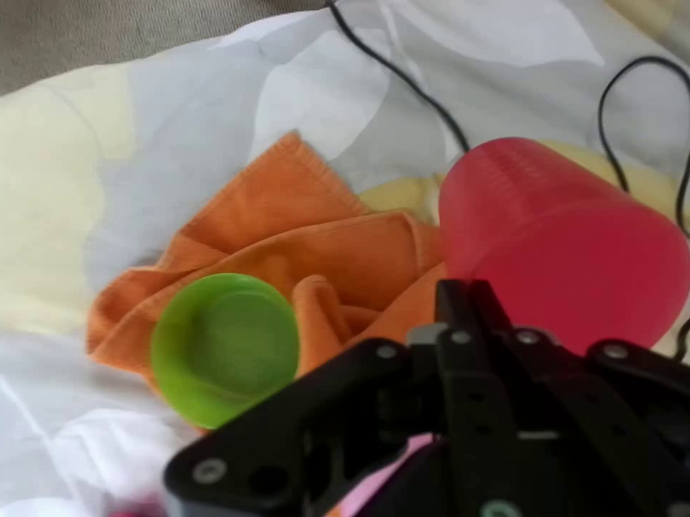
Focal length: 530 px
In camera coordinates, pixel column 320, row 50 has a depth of 18 inches.
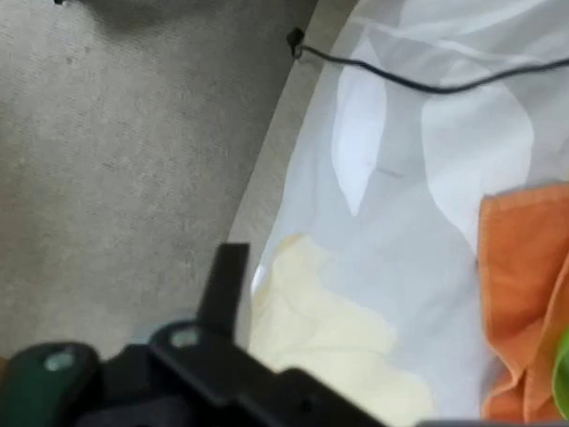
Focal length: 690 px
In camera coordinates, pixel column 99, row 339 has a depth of 54 inches.
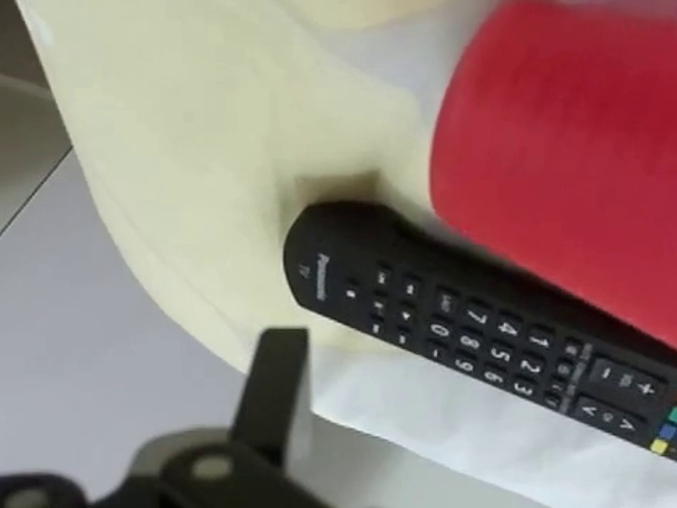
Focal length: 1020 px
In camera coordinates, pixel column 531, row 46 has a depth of 9 inches.
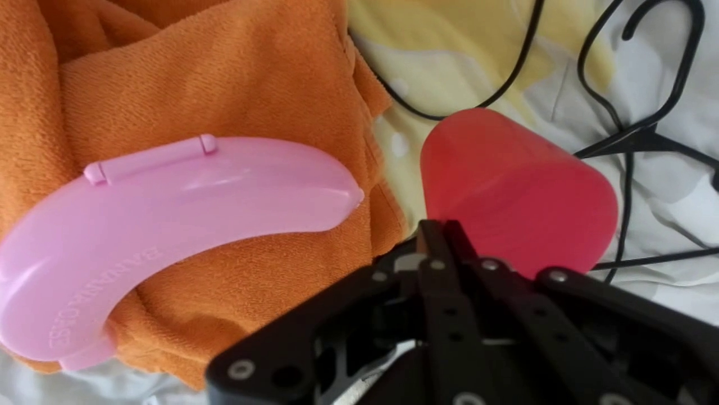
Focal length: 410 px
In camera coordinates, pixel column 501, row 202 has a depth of 7 inches.
